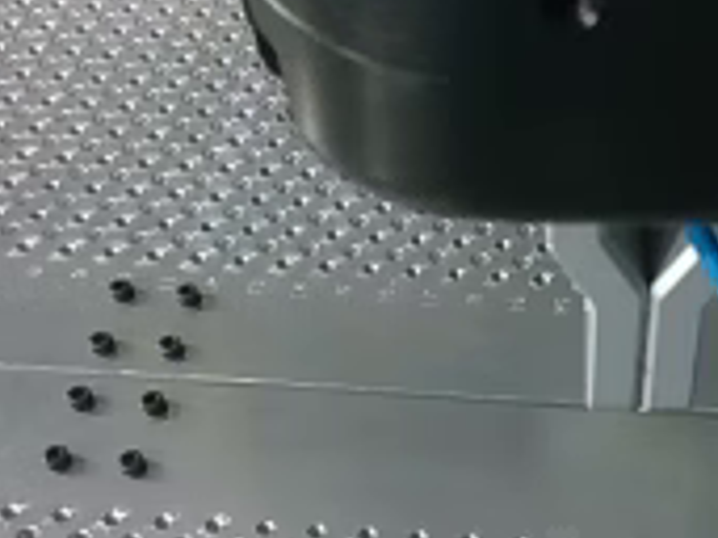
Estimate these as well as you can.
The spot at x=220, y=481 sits 52.3 centimetres from the camera.
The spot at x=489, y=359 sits 55.2 centimetres from the camera.
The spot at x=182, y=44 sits 71.8 centimetres from the camera.
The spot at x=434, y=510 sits 50.3 centimetres from the camera.
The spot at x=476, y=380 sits 54.5 centimetres from the camera.
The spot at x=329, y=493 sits 51.4 centimetres from the camera.
